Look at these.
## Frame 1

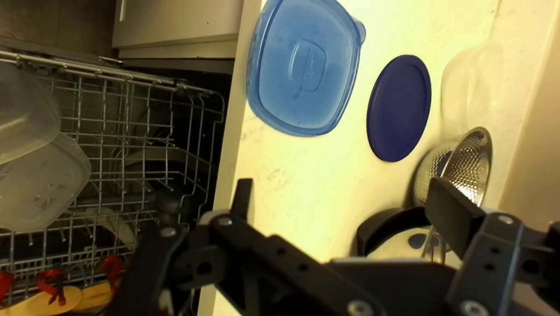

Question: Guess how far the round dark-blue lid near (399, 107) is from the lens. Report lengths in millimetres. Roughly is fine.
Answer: Depth: 550mm.

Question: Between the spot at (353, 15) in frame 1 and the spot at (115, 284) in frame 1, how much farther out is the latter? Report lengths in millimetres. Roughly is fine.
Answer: The spot at (115, 284) in frame 1 sits 213mm further back.

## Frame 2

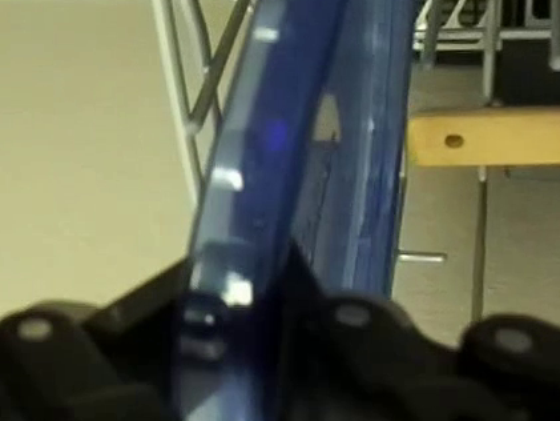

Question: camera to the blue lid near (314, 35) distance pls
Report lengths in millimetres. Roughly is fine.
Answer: The blue lid near (314, 35) sits about 152mm away.

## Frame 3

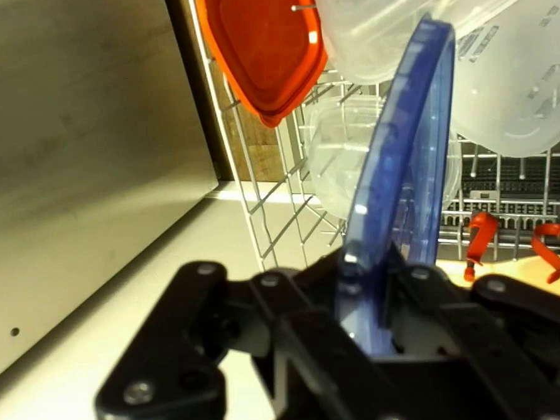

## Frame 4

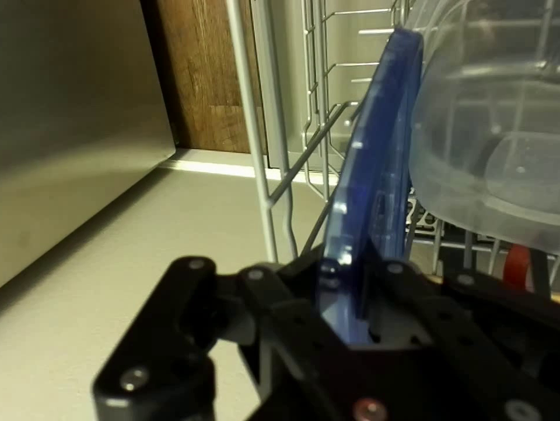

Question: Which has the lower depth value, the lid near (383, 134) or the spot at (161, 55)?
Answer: Pretty sure it's the lid near (383, 134).

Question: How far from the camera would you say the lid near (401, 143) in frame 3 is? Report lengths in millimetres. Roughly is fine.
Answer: About 145mm.

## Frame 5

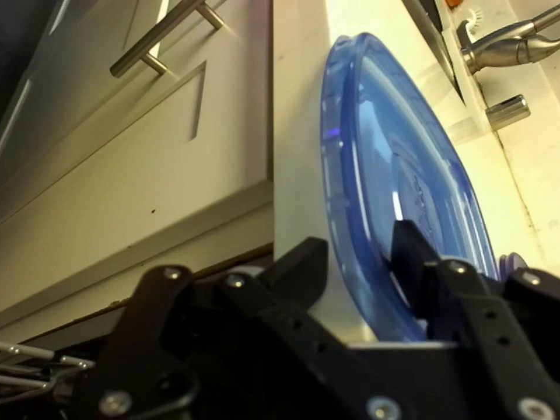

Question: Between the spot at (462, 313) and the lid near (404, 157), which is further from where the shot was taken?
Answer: The lid near (404, 157) is more distant.

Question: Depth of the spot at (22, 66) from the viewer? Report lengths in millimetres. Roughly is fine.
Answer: The spot at (22, 66) sits about 1094mm away.

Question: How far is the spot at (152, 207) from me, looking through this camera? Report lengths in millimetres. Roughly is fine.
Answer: Somewhere near 306mm.

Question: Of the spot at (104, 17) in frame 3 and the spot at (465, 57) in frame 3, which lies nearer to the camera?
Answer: That's the spot at (465, 57) in frame 3.

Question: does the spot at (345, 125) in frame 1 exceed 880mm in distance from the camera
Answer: no

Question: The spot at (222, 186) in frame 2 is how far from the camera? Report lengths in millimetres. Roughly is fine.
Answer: Its depth is about 142mm.

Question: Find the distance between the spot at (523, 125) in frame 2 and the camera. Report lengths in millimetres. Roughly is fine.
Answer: 404mm, roughly.

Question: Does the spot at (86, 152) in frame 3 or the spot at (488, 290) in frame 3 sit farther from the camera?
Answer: Looks like the spot at (86, 152) in frame 3.

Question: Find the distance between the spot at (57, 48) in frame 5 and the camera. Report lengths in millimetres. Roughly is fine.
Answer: Close to 839mm.

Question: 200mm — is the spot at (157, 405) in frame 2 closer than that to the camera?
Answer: yes

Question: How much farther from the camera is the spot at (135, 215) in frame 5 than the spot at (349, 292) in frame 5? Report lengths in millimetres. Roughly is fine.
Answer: It's 170mm deeper.

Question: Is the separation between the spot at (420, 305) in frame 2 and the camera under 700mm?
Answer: yes

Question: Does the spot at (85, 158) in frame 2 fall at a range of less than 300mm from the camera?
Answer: no

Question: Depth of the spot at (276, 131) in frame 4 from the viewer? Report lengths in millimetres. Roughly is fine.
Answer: About 721mm from the camera.

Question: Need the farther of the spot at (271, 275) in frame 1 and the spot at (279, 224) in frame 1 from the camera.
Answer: The spot at (279, 224) in frame 1 is farther.

